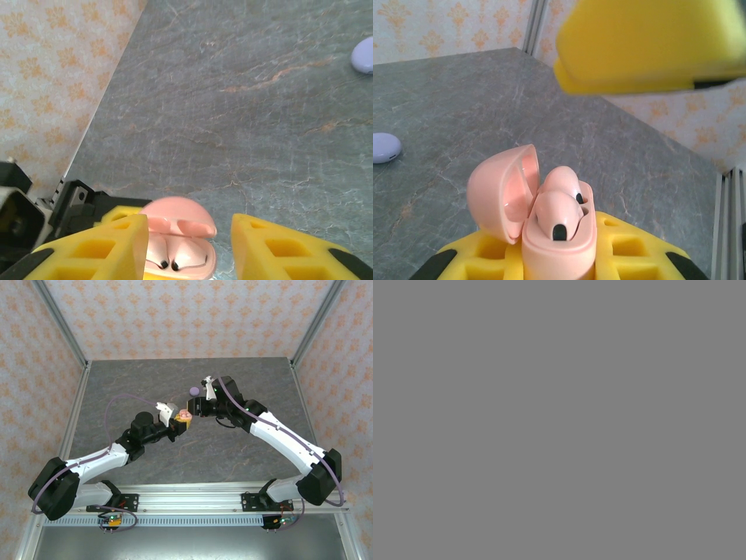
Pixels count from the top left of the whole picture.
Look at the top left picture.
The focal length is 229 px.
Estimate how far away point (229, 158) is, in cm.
36.2
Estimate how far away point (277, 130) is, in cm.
33.5
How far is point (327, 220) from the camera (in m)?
0.27
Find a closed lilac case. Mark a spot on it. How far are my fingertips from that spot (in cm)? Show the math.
Where the fingertips would meet: pixel (189, 223), depth ≈ 9.3 cm
Closed lilac case: pixel (364, 55), depth ≈ 28.6 cm
Forward = object depth − fingertip depth = 28.6 − 9.3 = 19.3 cm
Right of the fingertips ≈ 22.2 cm
Down from the fingertips ≈ -13.9 cm
Total distance = √(forward² + right² + down²) = √(19.3² + 22.2² + (-13.9)²) = 32.5 cm
